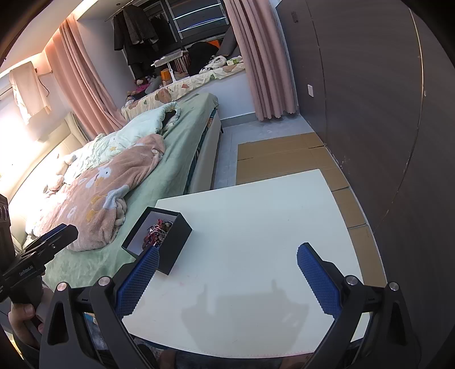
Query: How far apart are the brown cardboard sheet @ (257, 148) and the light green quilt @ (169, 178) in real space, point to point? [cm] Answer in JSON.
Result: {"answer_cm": 93.7}
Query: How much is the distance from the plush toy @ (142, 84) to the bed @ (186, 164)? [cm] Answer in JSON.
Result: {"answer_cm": 232.0}
